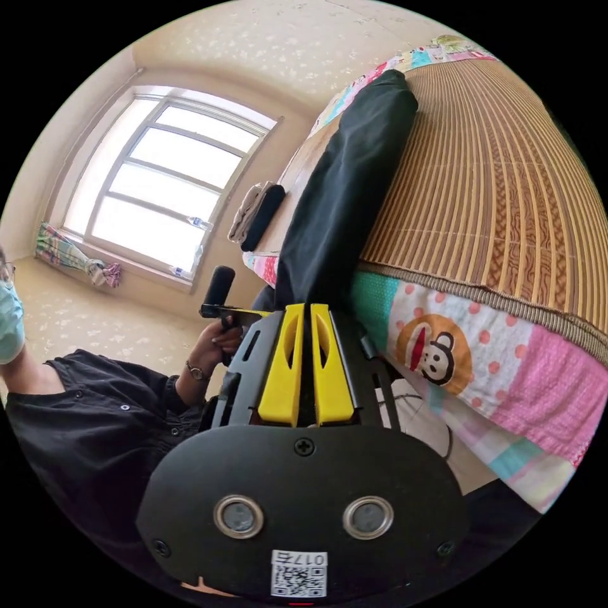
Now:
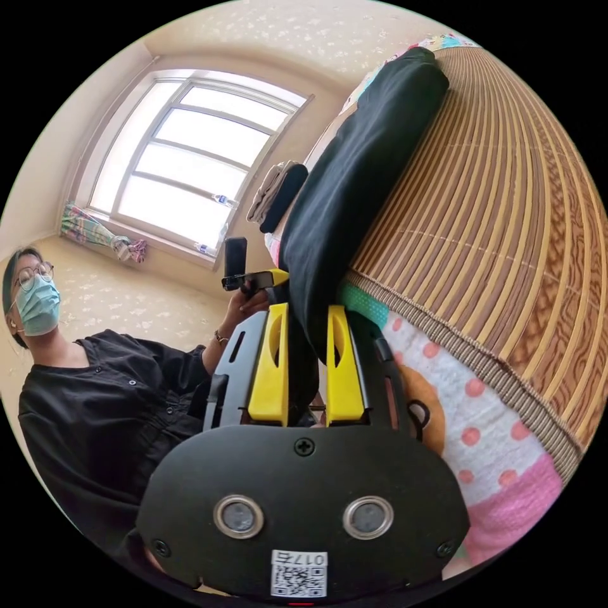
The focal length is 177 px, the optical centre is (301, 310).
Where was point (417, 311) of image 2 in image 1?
[424, 276]
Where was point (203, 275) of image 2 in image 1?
[180, 299]
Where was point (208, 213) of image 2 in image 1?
[183, 235]
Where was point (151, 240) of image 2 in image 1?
[125, 264]
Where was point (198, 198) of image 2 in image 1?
[172, 221]
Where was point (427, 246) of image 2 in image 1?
[419, 238]
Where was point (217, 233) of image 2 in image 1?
[192, 256]
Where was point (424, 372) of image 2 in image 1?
[439, 312]
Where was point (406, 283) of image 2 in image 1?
[411, 262]
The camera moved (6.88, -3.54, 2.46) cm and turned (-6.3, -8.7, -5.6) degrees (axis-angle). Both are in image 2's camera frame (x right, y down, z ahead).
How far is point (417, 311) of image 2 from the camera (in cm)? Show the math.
Match in image 1: (424, 276)
Lens distortion: too large to triangulate
Depth by eye ~ 9.8 cm
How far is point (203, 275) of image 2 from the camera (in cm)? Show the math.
Match in image 1: (180, 299)
Lens distortion: too large to triangulate
Depth by eye ~ 180.1 cm
